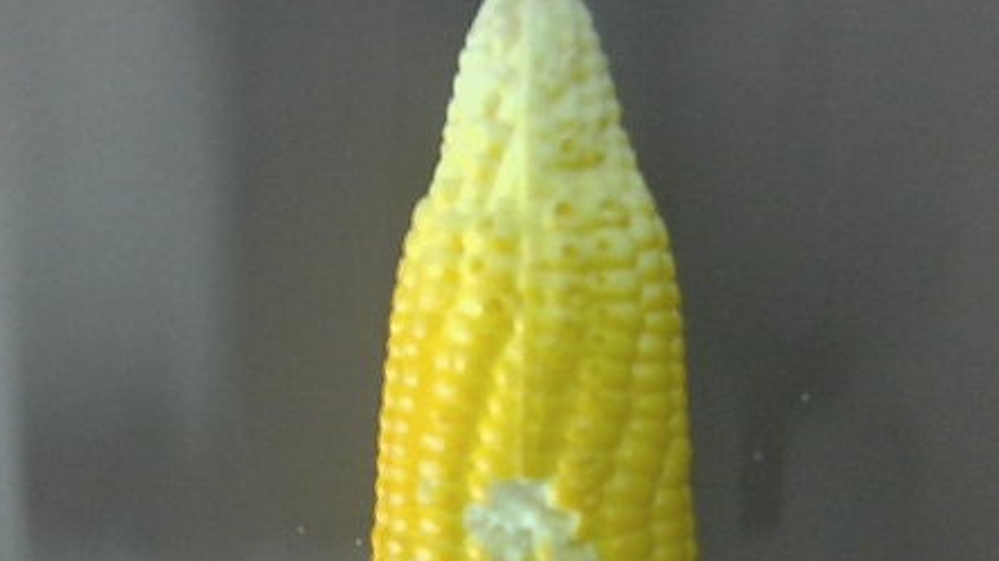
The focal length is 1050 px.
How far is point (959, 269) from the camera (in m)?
0.184
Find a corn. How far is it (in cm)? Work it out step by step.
Location: (533, 553)
Opposite edges: (379, 431), (686, 431)
Size in the image = 686 − 379 = 307 px
Real size ≈ 4.3 cm
Distance = focal length × real size ÷ size in the image = 1050 × 4.3 ÷ 307 = 14.7 cm
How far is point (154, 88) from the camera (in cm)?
16.8
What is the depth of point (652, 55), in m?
0.173
